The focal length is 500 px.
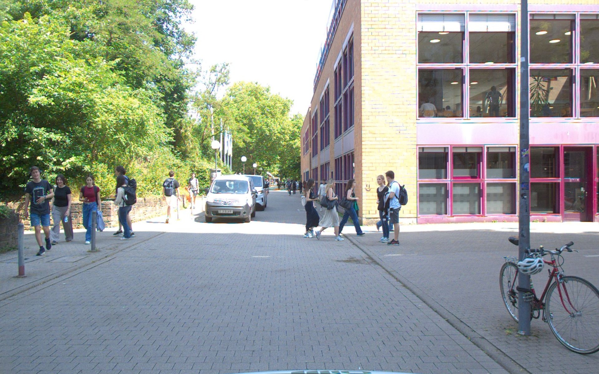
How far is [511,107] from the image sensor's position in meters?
18.9

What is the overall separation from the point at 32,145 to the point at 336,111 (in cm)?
1602

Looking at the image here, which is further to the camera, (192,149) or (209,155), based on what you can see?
(209,155)

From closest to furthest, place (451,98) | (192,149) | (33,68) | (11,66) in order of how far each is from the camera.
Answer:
(11,66) → (33,68) → (451,98) → (192,149)

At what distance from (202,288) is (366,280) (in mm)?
2622

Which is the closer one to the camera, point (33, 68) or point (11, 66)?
point (11, 66)

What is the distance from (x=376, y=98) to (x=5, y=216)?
40.1 ft

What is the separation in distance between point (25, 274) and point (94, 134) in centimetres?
1230

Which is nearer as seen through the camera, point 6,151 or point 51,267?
point 51,267

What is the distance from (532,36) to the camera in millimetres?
5004

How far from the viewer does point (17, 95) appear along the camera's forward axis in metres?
16.4

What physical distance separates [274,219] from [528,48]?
660 inches

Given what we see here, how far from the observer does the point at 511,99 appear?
62.0ft

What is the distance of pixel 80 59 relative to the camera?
1875 centimetres

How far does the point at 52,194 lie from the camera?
1078 cm

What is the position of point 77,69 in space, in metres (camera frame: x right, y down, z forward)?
(-7.83, -3.77, 17.37)

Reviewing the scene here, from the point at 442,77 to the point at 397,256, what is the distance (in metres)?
19.9

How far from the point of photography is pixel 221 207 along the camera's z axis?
62.2ft

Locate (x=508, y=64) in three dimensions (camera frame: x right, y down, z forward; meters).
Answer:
(7.47, -4.15, 18.42)

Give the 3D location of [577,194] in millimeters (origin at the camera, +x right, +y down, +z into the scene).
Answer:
(11266, 398, 20764)

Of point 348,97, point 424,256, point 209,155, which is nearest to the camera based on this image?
point 424,256

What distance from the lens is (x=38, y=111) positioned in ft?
56.7

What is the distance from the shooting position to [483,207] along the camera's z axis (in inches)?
723
